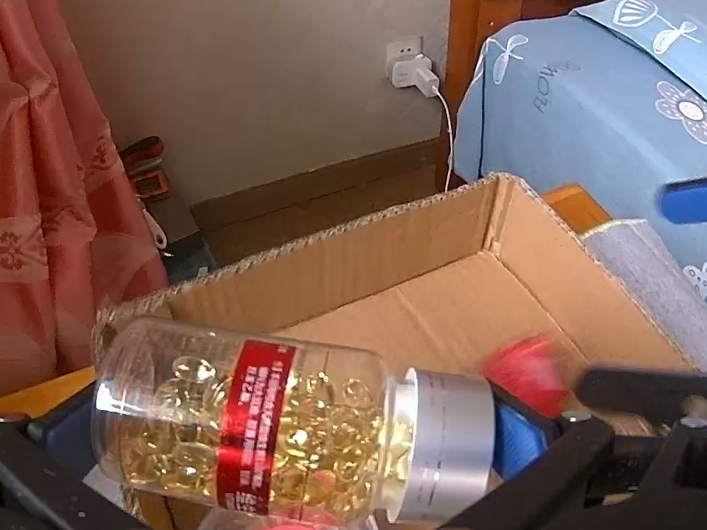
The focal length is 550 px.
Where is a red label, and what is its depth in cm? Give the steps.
Location: (263, 365)
Endpoints: (222, 421), (277, 431)
Span in pixels = √((277 − 222)² + (431 − 421)²) = 56 px
True span ≈ 1.1 cm
Depth = focal length × true span / span in pixels = 550 × 1.1 / 56 = 10.8 cm
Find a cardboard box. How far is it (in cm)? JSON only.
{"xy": [434, 282], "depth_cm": 34.1}
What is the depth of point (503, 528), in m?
0.060
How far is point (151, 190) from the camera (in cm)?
95.8
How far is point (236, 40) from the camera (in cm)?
95.3
